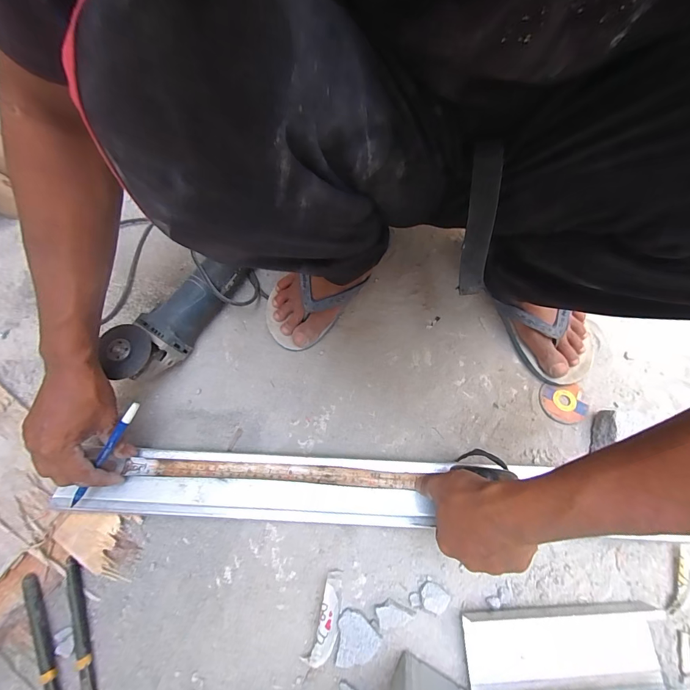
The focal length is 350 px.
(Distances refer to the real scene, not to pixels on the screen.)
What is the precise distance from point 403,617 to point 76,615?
37.9 centimetres

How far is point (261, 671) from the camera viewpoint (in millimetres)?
395

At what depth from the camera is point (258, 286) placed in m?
0.56

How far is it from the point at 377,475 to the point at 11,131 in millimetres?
478

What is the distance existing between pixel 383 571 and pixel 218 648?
8.14 inches

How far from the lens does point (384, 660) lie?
1.307 feet

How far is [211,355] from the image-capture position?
52.5 cm

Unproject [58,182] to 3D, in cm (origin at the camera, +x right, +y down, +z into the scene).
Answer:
(-24.8, -14.1, 30.4)

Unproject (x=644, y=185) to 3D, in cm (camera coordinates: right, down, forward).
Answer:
(17.4, -9.2, 20.3)

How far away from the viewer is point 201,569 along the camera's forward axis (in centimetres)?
43.4

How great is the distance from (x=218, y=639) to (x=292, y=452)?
22.0 cm

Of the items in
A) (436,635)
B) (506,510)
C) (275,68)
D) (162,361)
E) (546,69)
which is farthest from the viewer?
(162,361)

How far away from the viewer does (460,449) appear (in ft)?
1.56

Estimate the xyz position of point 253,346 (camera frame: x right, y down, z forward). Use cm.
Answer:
(-13.9, 0.2, 53.2)

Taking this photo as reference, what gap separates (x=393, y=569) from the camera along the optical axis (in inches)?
16.92

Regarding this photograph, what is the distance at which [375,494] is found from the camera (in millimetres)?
424

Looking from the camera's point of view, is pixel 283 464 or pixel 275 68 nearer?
pixel 275 68

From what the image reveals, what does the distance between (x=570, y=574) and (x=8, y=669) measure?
66.6 cm

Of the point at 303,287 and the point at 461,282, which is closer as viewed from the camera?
the point at 461,282

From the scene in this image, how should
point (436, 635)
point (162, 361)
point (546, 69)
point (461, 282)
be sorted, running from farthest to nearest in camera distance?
point (162, 361) > point (436, 635) > point (461, 282) > point (546, 69)

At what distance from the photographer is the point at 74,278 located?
344 millimetres

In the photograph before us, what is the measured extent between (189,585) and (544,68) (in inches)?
22.94

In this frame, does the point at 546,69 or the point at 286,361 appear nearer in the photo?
the point at 546,69
